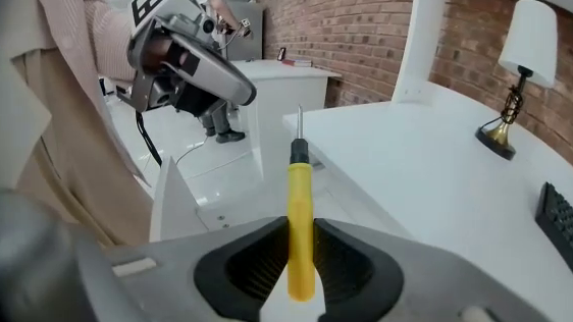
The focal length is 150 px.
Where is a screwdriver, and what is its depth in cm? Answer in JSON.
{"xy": [299, 204], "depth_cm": 11.0}
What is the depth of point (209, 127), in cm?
150.6
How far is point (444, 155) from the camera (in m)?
0.202
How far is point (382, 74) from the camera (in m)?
0.721
